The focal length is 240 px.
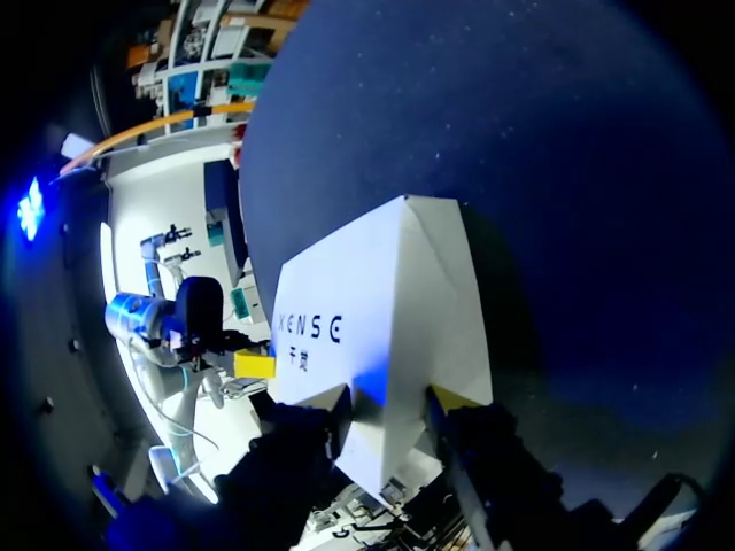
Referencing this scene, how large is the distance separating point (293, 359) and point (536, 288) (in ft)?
0.560

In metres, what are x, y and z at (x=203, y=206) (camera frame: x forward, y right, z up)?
(2.334, -2.351, 1.151)

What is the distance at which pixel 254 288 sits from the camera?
2.535 metres

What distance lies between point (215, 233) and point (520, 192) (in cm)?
233.0

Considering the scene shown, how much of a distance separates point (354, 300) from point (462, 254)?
0.059m

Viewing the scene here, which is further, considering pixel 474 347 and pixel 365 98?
pixel 365 98

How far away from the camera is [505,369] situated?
129mm

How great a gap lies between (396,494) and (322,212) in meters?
3.440

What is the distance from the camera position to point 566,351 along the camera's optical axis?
96mm

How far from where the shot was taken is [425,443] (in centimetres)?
21.9

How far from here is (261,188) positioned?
432 mm

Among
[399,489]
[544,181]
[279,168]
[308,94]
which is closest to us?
[544,181]

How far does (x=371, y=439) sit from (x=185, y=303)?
27.2cm

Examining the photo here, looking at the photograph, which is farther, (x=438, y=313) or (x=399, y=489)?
(x=399, y=489)

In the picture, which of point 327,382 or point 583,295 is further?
point 327,382

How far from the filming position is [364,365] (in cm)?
10.4

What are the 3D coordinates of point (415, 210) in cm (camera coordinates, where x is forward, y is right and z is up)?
(10.2, 1.4, 3.7)

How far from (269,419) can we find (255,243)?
0.622 m

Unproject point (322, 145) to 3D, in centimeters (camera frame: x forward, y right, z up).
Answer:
(21.2, -6.5, 15.7)

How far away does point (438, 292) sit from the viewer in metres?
0.106

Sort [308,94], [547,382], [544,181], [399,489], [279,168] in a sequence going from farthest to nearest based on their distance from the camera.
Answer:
1. [399,489]
2. [279,168]
3. [308,94]
4. [547,382]
5. [544,181]

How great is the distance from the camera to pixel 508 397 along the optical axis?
13.1 centimetres

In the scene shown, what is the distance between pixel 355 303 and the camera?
115mm
